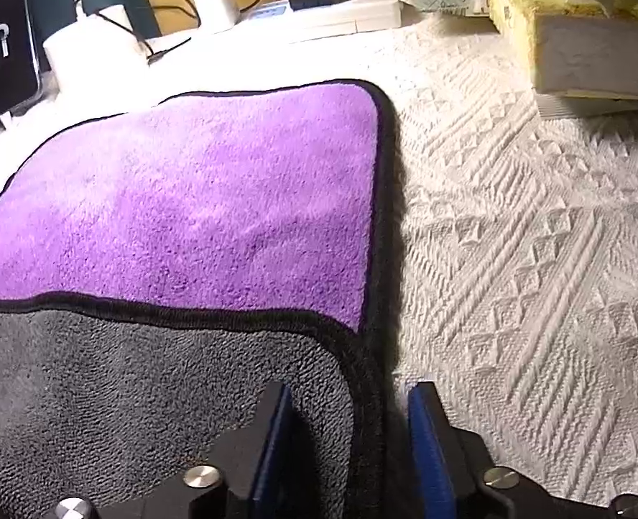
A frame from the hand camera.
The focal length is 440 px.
Query: From the camera, how far is the yellow tissue box at pixel (593, 31)? Round it.
Result: Approximately 17 cm.
Query: Range to point (574, 77)? Round it.
Result: Approximately 19 cm.
Query: I want to know how far point (20, 167) is from the camera. Round it.
Result: Approximately 31 cm.
Query: checking depth order, point (125, 303) or point (45, 226) nearer the camera?
Result: Point (125, 303).
Query: Seen from the camera, which is farther off, point (317, 141) or point (344, 318)?
Result: Point (317, 141).
Query: If I'm looking through this camera, how far away is point (23, 418)? Round it.
Result: Approximately 14 cm.
